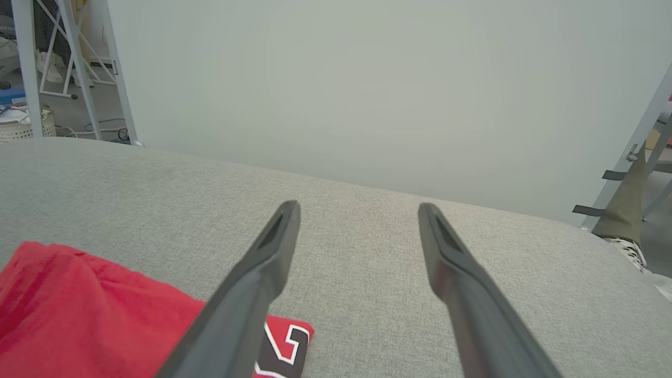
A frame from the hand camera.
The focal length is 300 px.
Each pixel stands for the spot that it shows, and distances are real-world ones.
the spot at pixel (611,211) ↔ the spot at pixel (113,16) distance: 133 centimeters.
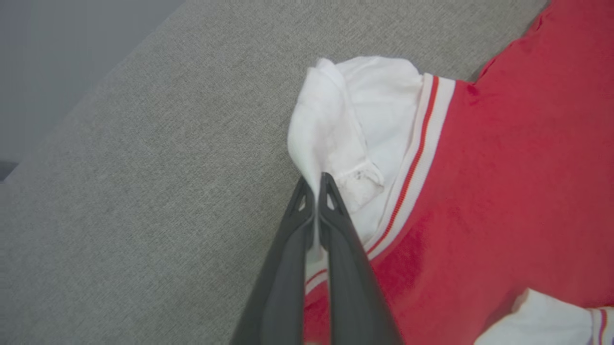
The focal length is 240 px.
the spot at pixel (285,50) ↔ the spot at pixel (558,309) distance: 23 centimeters.
